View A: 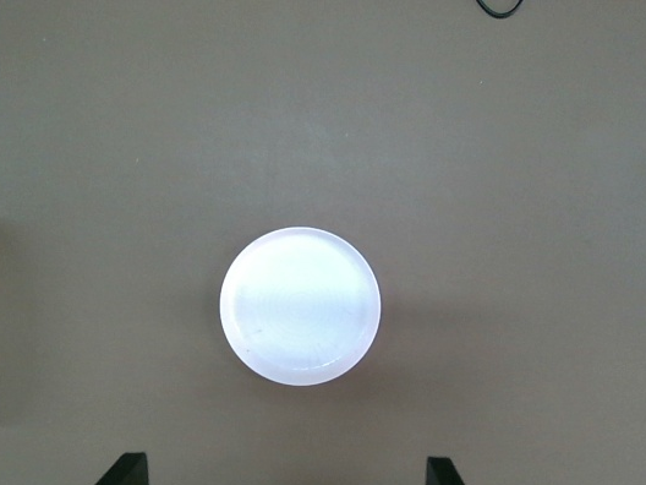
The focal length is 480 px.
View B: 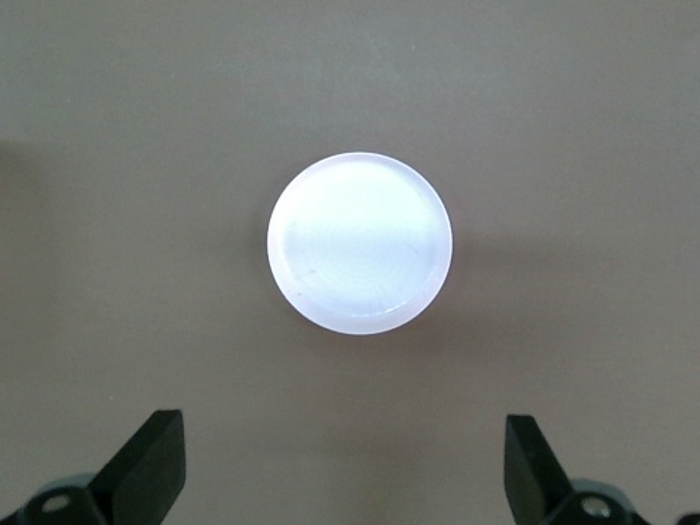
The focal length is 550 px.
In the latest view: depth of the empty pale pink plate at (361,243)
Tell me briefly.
It's 555 mm away.
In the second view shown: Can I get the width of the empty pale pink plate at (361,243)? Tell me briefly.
Maybe 183 mm.
